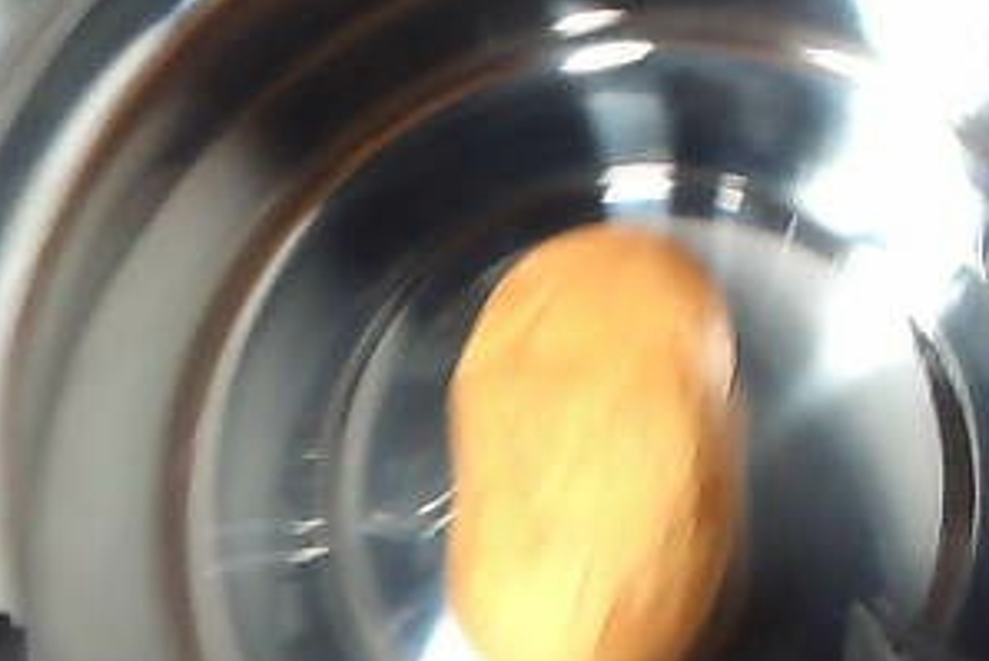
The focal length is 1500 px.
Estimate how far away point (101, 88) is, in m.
0.281
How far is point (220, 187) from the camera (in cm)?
31.3
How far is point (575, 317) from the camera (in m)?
0.264
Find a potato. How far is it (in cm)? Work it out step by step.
Location: (595, 436)
Edge pixels: (456, 481), (738, 481)
Size in the image = 738 - 456 = 282 px
Real size: about 4.9 cm
Distance = focal length * real size / size in the image = 1500 * 4.9 / 282 = 26.1 cm
